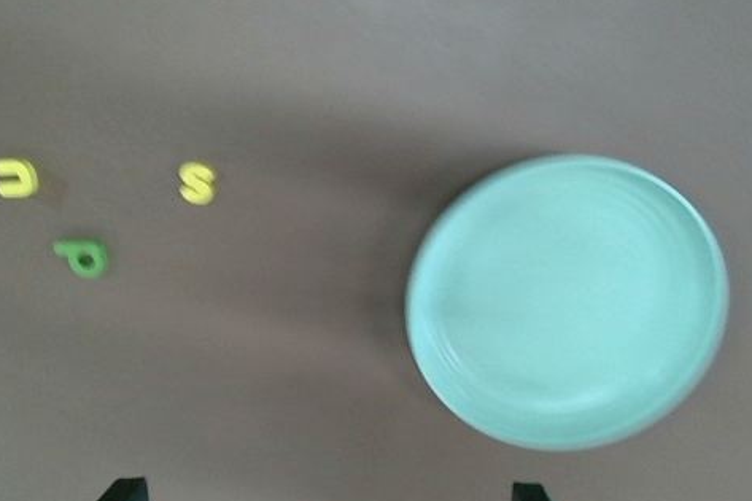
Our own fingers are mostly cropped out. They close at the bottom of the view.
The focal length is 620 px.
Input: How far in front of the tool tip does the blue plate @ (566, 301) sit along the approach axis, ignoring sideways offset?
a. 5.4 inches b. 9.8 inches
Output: b.
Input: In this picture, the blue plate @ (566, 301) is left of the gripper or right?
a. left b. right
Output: b.
